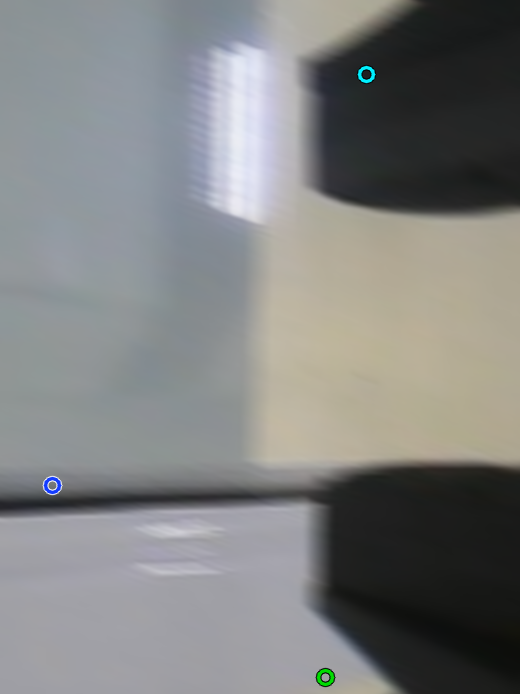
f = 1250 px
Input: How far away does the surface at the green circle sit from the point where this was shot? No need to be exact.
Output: approximately 508 millimeters
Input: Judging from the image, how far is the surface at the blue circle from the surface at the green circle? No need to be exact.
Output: approximately 144 millimeters
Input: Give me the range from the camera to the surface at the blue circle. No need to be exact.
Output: approximately 442 millimeters
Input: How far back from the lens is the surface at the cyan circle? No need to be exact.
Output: approximately 102 millimeters
